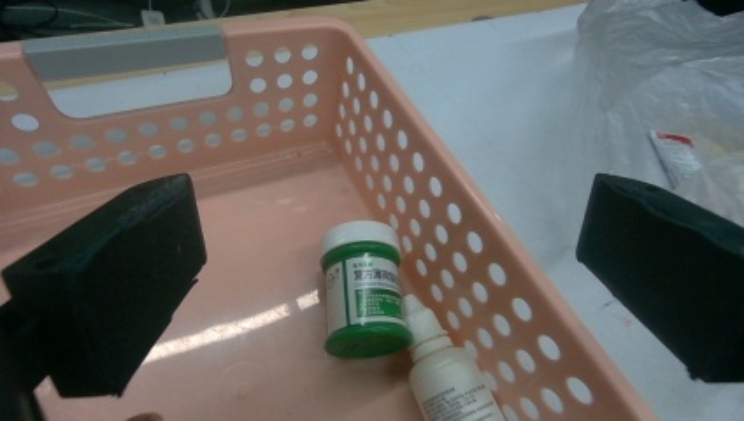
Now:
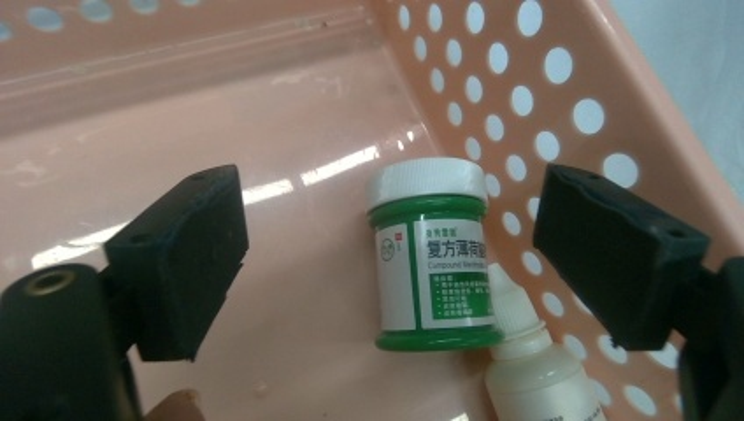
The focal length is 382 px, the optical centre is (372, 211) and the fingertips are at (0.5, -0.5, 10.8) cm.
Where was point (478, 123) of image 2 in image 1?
[393, 204]
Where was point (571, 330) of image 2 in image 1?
[466, 337]
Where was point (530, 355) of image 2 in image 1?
[435, 350]
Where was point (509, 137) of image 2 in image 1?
[408, 209]
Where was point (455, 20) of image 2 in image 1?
[372, 145]
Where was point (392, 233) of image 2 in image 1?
[333, 269]
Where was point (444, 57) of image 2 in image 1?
[371, 166]
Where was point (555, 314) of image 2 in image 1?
[454, 327]
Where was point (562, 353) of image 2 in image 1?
[457, 349]
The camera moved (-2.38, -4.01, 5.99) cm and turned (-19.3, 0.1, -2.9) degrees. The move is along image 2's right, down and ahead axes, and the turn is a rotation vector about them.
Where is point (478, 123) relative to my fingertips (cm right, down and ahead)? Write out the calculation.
Match in image 1: (393, 204)
Lens distortion: small
With the camera's turn undone = (393, 204) rotated by (19.3, -0.1, 2.9) degrees = (397, 71)
Parallax in x = 397 − 478 = -81 px
Pixels from centre = 397 − 372 = 25 px
Depth = (focal length × move right − pixels from centre × move ahead) / parallax = (382 × (-2.38) − 25 × 5.99) / (-81) = (-909.16 − 149.75) / (-81) = -1058.91 / (-81) = 13.1 cm
Right of the camera = (x − centre x) × depth / focal length = (478 − 372) × 13.1 / 382 = 3.6 cm
Down from the camera = (y − centre y) × depth / focal length = (123 − 211) × 13.1 / 382 = -3.0 cm
From the fingertips = (right, down, depth) − fingertips = (3.6, -3.0, 13.1) − (0.5, -0.5, 10.8) = (3.1, -2.5, 2.3) cm
Between the fingers? no
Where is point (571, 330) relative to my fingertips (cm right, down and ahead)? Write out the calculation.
Match in image 1: (466, 337)
Lens distortion: small
With the camera's turn undone = (466, 337) rotated by (19.3, -0.1, 2.9) degrees = (457, 208)
Parallax in y = 208 − 330 = -122 px
Pixels from centre = 208 − 211 = -3 px
Depth = (focal length × move down − pixels from centre × move ahead) / parallax = (382 × (-4.01) − (-3) × 5.99) / (-122) = (-1531.82 − (-17.97)) / (-122) = -1513.85 / (-122) = 12.4 cm
Right of the camera = (x − centre x) × depth / focal length = (571 − 372) × 12.4 / 382 = 6.5 cm
Down from the camera = (y − centre y) × depth / focal length = (330 − 211) × 12.4 / 382 = 3.9 cm
From the fingertips = (right, down, depth) − fingertips = (6.5, 3.9, 12.4) − (0.5, -0.5, 10.8) = (6.0, 4.4, 1.6) cm
Between the fingers? no
